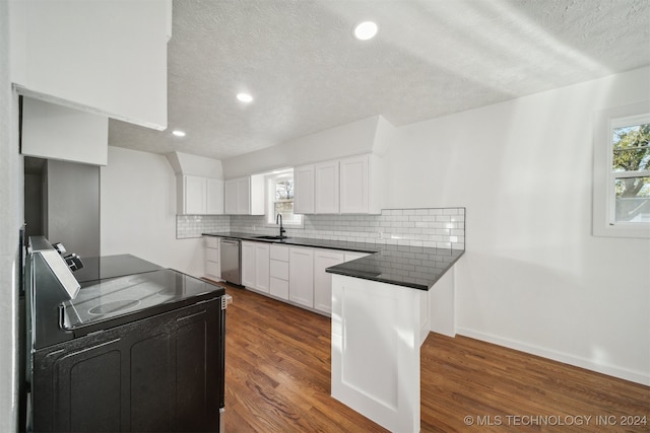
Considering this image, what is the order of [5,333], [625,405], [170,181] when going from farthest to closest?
1. [170,181]
2. [625,405]
3. [5,333]

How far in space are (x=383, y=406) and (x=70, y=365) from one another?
1.54 meters

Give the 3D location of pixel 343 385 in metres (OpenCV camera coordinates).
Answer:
(0.13, 1.16, 1.65)

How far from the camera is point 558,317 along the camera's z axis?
2.16m

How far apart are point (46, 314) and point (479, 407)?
2352 mm

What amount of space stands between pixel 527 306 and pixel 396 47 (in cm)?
257

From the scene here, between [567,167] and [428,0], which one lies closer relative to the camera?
[428,0]

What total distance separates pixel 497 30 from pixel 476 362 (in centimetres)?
254

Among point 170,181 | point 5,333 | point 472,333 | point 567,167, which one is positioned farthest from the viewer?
point 170,181

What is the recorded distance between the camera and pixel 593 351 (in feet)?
6.65

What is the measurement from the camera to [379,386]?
1498mm

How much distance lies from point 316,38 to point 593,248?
9.08 feet

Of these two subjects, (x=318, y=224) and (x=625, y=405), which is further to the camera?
(x=318, y=224)

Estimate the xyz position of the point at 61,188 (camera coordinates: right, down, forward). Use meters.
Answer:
(-2.58, -0.28, 2.35)

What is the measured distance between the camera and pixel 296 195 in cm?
369

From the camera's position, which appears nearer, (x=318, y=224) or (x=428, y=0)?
(x=428, y=0)

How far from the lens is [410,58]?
68.5 inches

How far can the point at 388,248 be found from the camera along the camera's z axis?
285 centimetres

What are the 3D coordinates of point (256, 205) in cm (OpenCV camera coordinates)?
(-132, -22, 463)

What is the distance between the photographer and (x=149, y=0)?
0.97m

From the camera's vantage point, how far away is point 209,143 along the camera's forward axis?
3779mm

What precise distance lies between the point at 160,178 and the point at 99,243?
2.19 m

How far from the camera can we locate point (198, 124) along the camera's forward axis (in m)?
2.97
